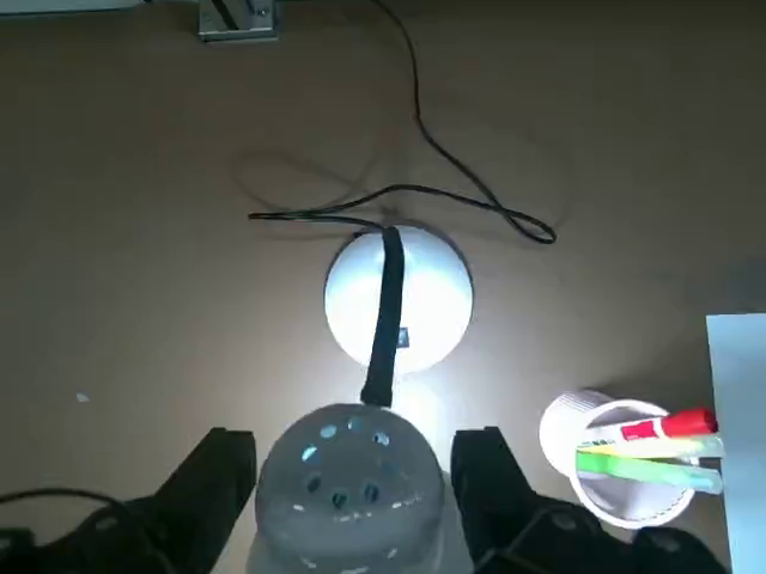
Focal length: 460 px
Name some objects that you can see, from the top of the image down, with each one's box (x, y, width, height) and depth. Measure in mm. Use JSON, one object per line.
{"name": "light blue paper", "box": [707, 315, 59, 259], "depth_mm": 418}
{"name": "white cup", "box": [540, 390, 154, 140], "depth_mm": 349}
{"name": "red marker", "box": [578, 409, 140, 39], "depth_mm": 298}
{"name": "yellow marker", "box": [578, 435, 146, 24], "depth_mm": 305}
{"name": "green marker", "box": [577, 452, 146, 42], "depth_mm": 304}

